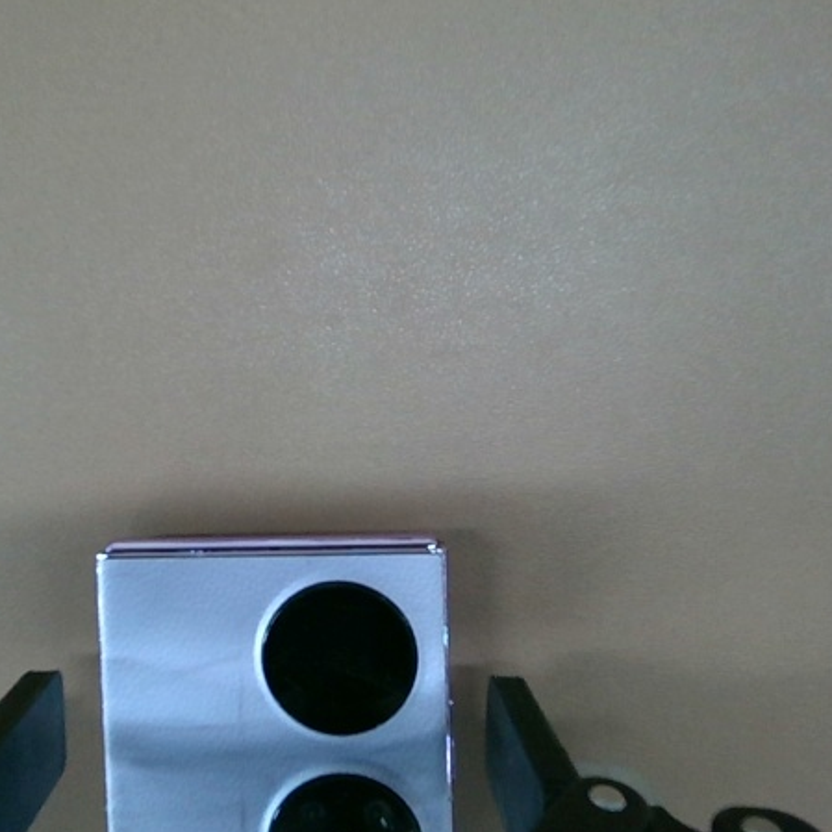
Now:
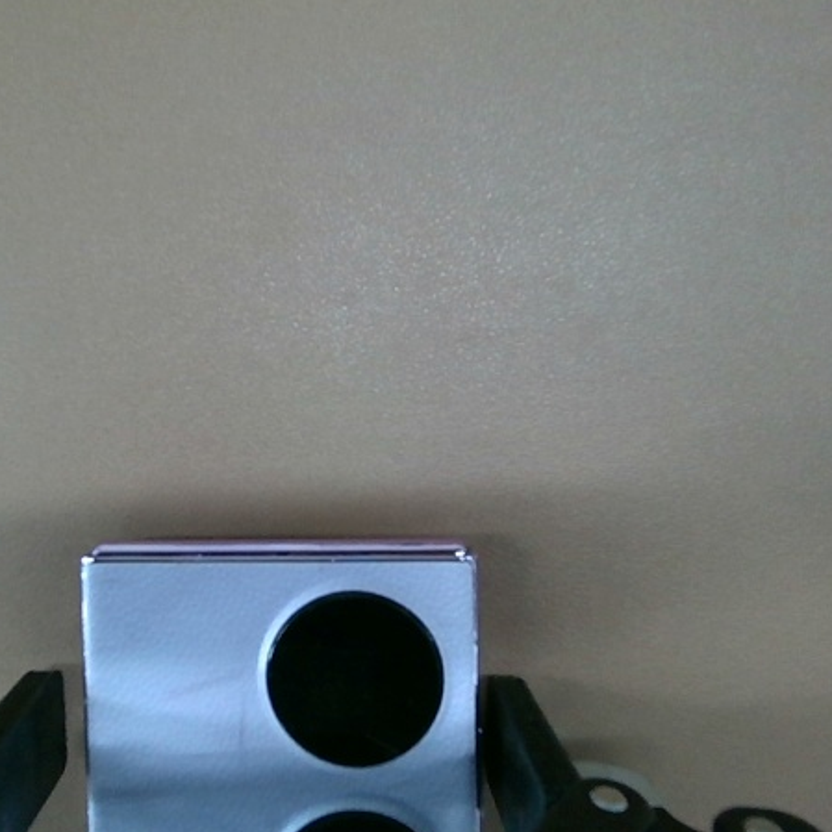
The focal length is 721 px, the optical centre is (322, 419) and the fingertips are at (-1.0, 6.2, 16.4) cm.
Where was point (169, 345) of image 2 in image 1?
[171, 362]
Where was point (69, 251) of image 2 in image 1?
[79, 278]
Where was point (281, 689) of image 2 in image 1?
[275, 668]
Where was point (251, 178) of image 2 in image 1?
[242, 212]
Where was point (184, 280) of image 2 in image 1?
[183, 305]
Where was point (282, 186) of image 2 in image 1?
[270, 218]
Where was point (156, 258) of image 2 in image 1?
[158, 285]
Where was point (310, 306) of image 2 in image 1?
[297, 326]
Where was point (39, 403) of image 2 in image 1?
[55, 415]
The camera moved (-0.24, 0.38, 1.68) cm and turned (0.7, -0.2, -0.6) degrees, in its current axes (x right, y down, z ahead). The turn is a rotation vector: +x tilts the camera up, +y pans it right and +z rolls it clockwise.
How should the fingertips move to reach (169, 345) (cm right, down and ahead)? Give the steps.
Same point in image 1: (171, 362)
Lens distortion: small
Corrected for the turn = (171, 362) rotated by (-0.7, 0.2, 0.6) degrees = (174, 369)
Disparity in y = 369 - 345 = 24 px
Pixels from centre = 369 - 419 = -50 px
Depth = (focal length * move down - pixels from centre * move ahead) / disparity = (721 * 0.38 - (-50) * 1.68) / 24 = (273.98 - (-84)) / 24 = 357.98 / 24 = 14.9 cm
Right of the camera = (x - centre x) * depth / focal length = (169 - 322) * 14.9 / 721 = -3.2 cm
Down from the camera = (y - centre y) * depth / focal length = (345 - 419) * 14.9 / 721 = -1.5 cm
Offset = (right, down, depth) - fingertips = (-3.2, -1.5, 14.9) - (-1.0, 6.2, 16.4) = (-2.2, -7.7, -1.5) cm
Between the fingers? no
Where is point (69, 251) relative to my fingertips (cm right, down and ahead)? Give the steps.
Same point in image 1: (79, 278)
Lens distortion: small
Corrected for the turn = (79, 278) rotated by (-0.7, 0.2, 0.6) degrees = (84, 285)
Disparity in y = 285 - 251 = 34 px
Pixels from centre = 285 - 419 = -134 px
Depth = (focal length * move down - pixels from centre * move ahead) / disparity = (721 * 0.38 - (-134) * 1.68) / 34 = (273.98 - (-225.12)) / 34 = 499.1 / 34 = 14.7 cm
Right of the camera = (x - centre x) * depth / focal length = (69 - 322) * 14.7 / 721 = -5.2 cm
Down from the camera = (y - centre y) * depth / focal length = (251 - 419) * 14.7 / 721 = -3.4 cm
Offset = (right, down, depth) - fingertips = (-5.2, -3.4, 14.7) - (-1.0, 6.2, 16.4) = (-4.2, -9.6, -1.7) cm
Between the fingers? no
